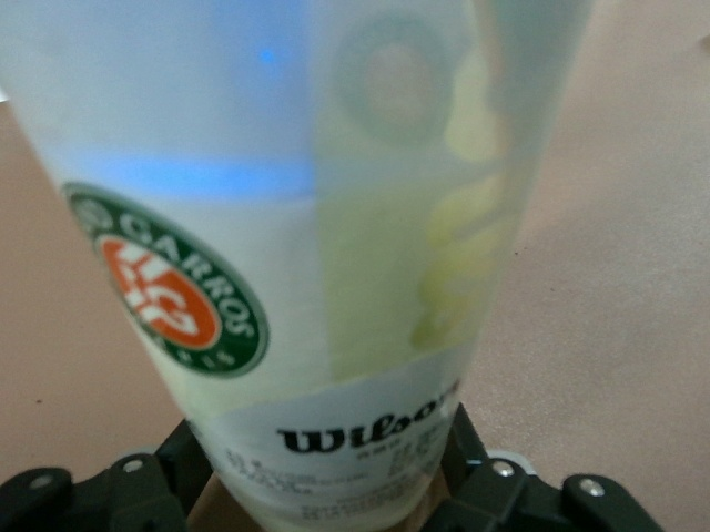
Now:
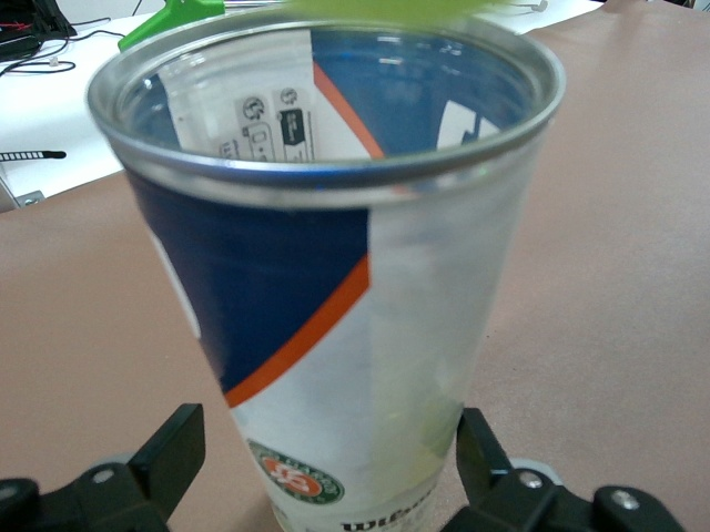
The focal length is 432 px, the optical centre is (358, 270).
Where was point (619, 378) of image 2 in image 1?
[682, 296]
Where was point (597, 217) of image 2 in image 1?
[634, 129]
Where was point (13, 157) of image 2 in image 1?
out of view
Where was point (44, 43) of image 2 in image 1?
out of view
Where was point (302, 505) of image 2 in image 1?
[202, 392]
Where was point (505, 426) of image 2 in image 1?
[537, 351]
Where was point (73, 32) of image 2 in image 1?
out of view
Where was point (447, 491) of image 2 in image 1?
hidden
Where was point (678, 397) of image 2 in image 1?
out of view
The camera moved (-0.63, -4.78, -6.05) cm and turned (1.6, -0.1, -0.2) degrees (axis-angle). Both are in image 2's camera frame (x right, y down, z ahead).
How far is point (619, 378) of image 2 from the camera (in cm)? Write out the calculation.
Match in image 1: (682, 296)
Lens distortion: small
Without the rotation = (682, 296) rotated by (-1.6, 0.1, 0.2) degrees = (684, 309)
Parallax in y = 309 − 378 = -69 px
Pixels from centre = 309 − 270 = 39 px
Depth = (focal length × move down − pixels from centre × move ahead) ÷ parallax = (432 × (-4.78) − 39 × (-6.05)) ÷ (-69) = (-2064.96 − (-235.95)) ÷ (-69) = -1829.01 ÷ (-69) = 26.5 cm
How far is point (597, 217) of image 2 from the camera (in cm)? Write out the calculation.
Match in image 1: (634, 129)
Lens distortion: small
Without the rotation = (634, 129) rotated by (-1.6, 0.1, 0.2) degrees = (633, 143)
Parallax in y = 143 − 217 = -74 px
Pixels from centre = 143 − 270 = -127 px
Depth = (focal length × move down − pixels from centre × move ahead) ÷ parallax = (432 × (-4.78) − (-127) × (-6.05)) ÷ (-74) = (-2064.96 − 768.35) ÷ (-74) = -2833.31 ÷ (-74) = 38.3 cm
